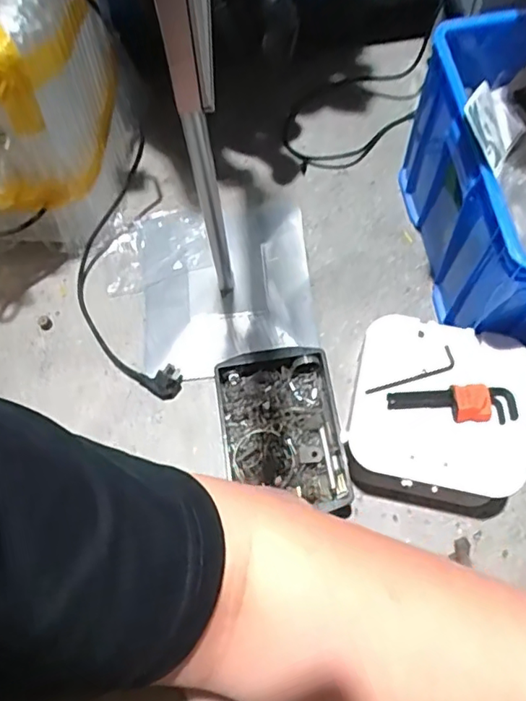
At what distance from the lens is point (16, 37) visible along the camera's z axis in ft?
2.331

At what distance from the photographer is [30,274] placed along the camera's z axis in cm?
106.4

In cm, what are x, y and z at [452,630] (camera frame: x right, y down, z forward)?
(7.9, 11.7, 23.4)

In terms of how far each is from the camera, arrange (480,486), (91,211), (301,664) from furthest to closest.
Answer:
(91,211)
(480,486)
(301,664)

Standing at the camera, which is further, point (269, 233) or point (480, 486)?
point (269, 233)

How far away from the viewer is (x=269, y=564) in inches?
9.63

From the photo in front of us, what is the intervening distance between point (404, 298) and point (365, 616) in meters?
0.802

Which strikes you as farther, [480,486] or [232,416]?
[232,416]

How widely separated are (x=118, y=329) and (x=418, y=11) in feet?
3.013

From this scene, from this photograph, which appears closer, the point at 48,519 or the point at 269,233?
the point at 48,519

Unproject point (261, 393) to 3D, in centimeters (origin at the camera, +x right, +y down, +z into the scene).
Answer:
(-0.3, 6.7, 87.4)

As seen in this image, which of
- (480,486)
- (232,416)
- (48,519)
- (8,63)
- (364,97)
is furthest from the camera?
(364,97)

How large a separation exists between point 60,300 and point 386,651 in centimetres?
88.1

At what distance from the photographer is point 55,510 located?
203mm

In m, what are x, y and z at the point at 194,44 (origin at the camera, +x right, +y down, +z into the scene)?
(-0.033, -0.146, 0.267)

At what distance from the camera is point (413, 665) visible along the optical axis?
0.741 feet

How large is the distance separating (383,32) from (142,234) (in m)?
0.672

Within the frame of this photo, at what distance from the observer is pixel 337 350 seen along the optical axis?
957mm

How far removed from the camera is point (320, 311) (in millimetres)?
992

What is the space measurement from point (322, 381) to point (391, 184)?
44.5cm

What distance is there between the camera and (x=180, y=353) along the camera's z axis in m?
0.953

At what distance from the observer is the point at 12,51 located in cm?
64.0

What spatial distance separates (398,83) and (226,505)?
1.116 meters
